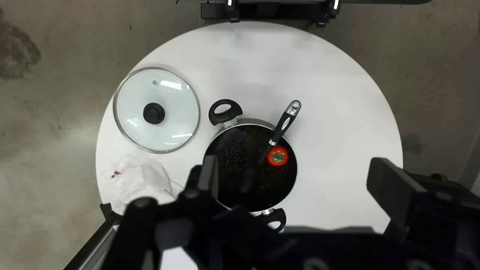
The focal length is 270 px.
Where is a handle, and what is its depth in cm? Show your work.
Pixel: (220, 117)
Edges: (208, 116), (238, 104)
Apparent size = √((238 − 208)² + (116 − 104)²) = 32 px
True size ≈ 8.0 cm
Depth = focal length × true size ÷ apparent size = 270 × 8.0 ÷ 32 = 67.5 cm
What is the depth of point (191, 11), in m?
1.406
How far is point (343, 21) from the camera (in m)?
1.286
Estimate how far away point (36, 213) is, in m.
1.827
